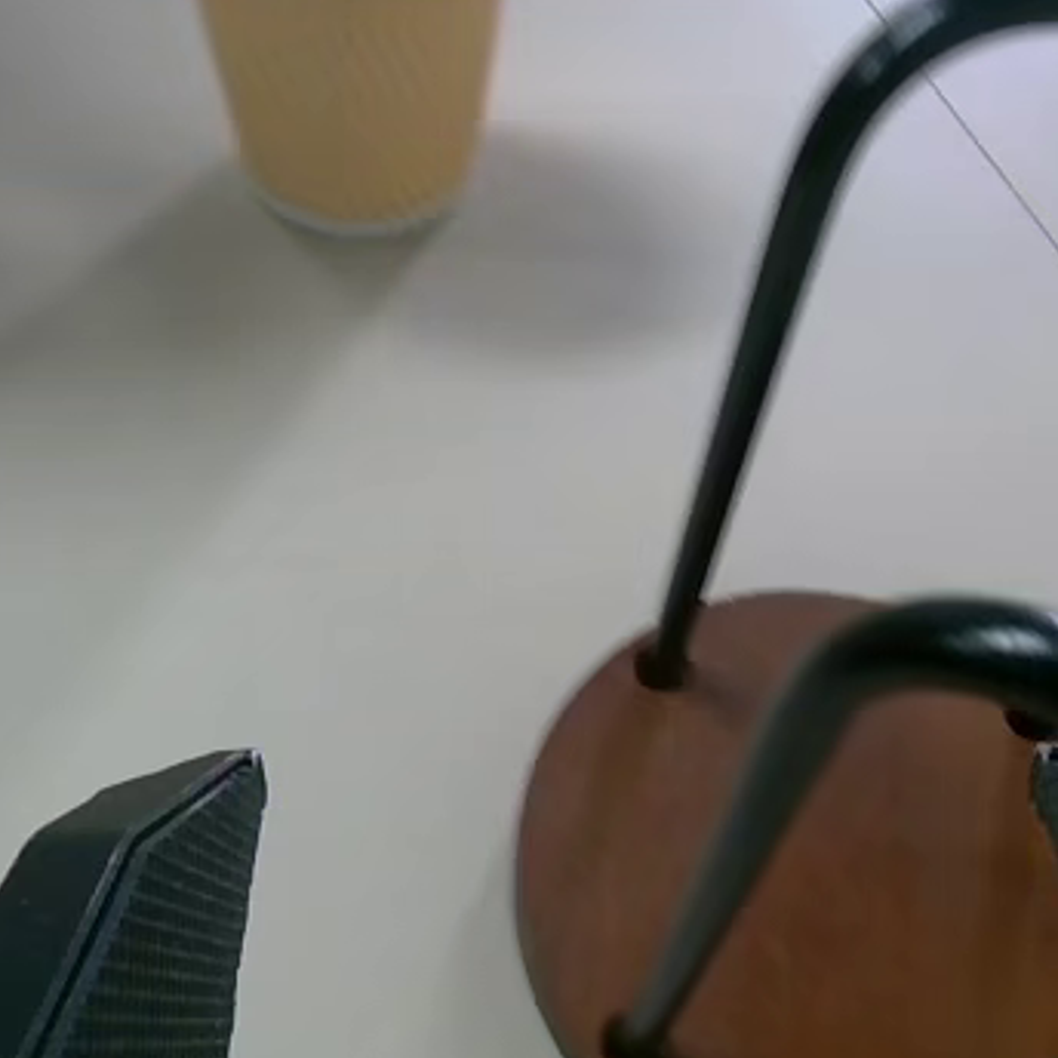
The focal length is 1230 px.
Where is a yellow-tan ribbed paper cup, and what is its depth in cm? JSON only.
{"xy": [346, 29], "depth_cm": 22.8}
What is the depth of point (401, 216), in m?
0.271
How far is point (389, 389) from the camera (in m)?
0.249
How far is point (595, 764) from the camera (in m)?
0.200
